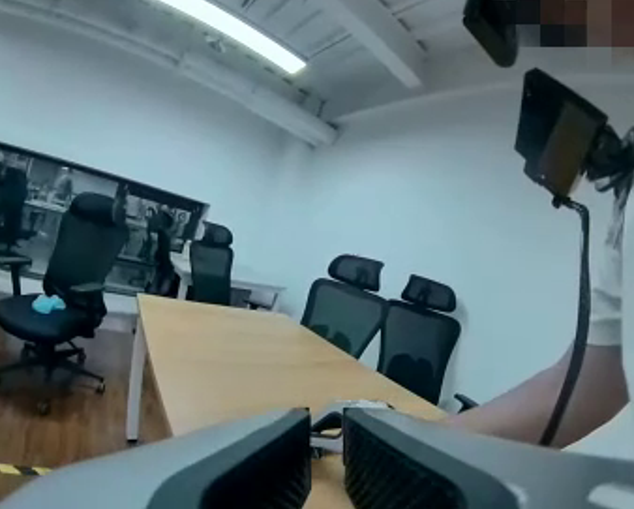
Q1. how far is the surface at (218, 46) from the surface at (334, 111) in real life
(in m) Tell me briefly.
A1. Straight line: 1.13m.

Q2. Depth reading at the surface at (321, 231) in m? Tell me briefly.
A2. Depth: 2.25m.

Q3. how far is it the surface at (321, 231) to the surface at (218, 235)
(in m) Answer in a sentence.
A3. That's roughly 0.81m.

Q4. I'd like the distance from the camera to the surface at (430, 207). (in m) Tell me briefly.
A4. Somewhere near 1.56m.

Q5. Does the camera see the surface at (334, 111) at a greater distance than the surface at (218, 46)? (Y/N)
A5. Y

